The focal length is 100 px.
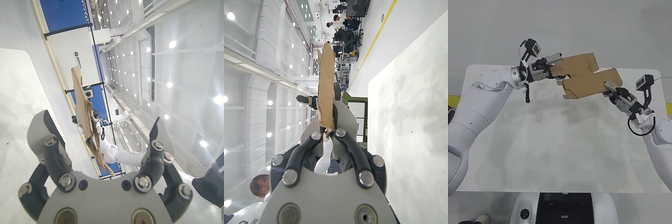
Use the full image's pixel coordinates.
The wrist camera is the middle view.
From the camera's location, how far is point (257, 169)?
3924mm

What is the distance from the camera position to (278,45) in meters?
4.293

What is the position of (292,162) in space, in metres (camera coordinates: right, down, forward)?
(-0.028, 0.033, 0.065)

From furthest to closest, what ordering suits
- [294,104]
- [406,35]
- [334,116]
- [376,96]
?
[294,104], [406,35], [376,96], [334,116]

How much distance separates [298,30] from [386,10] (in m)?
5.870

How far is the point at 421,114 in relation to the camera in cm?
26.1

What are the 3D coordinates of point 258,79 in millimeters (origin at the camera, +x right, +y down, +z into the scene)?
(-3184, -1353, 3904)

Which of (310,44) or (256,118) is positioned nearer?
(256,118)

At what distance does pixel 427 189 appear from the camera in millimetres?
229

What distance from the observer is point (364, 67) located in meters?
2.898

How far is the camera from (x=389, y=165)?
41.9 cm

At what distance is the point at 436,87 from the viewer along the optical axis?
213 millimetres

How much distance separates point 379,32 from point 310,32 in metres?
6.140

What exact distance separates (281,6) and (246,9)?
1.815 m

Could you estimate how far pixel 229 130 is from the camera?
3197 mm

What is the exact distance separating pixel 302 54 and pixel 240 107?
15.029ft

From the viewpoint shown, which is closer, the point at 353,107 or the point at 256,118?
the point at 353,107
